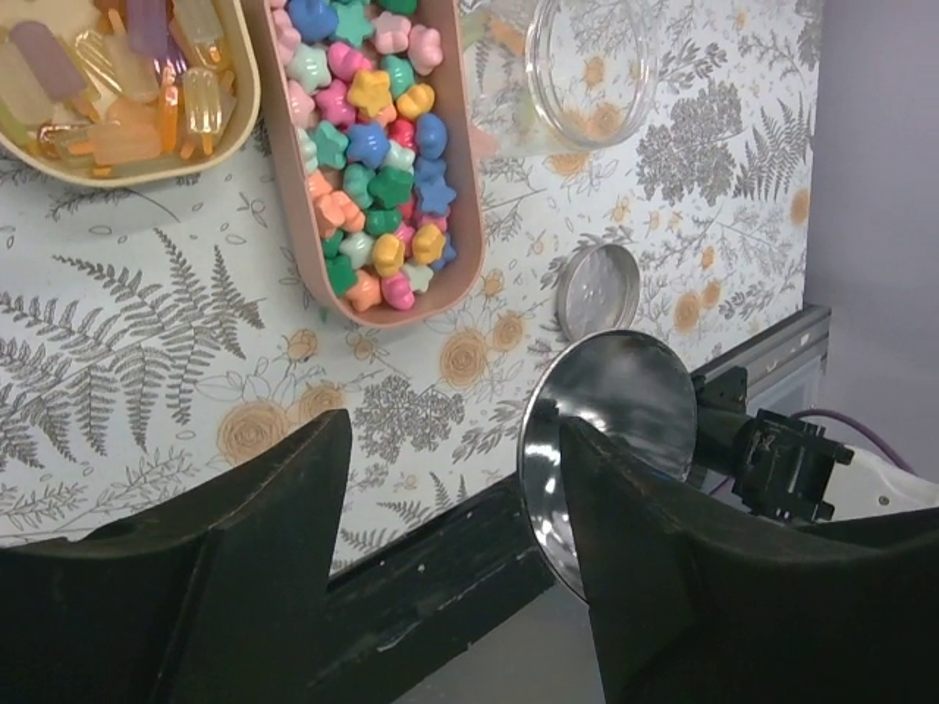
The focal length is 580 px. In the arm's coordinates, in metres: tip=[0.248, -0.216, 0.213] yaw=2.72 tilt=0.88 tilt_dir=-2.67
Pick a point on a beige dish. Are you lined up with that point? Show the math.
Beige dish: at (60, 22)
Where the gripper would land if lowered straight down: (233, 321)
Gap right in the image: about -0.059 m
Gap up in the image: about 0.130 m
Image right, in the arm's axes = (cos(yaw), sin(yaw)) = (cos(2.72), sin(2.72)) = (-0.912, 0.409)
Image up, in the arm's axes = (-sin(yaw), cos(yaw)) = (-0.409, -0.912)
Move = gap right * image right + gap up * image up = -0.059 * (-0.912, 0.409) + 0.130 * (-0.409, -0.912) = (0.001, -0.143) m
Goal = tip + move = (0.248, -0.216) + (0.001, -0.143) = (0.249, -0.359) m
Distance to move = sqrt(0.001^2 + (-0.143)^2) = 0.143 m
Lined up (within 0.02 m)? 0.143 >= 0.02, so no
